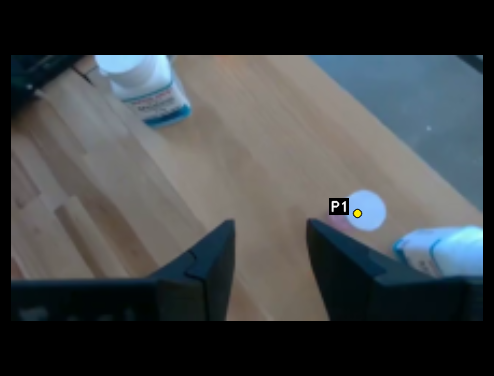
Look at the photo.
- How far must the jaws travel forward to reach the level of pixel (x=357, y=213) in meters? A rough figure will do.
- 0.05 metres from the fingertips.
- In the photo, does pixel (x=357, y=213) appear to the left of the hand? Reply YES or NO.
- NO
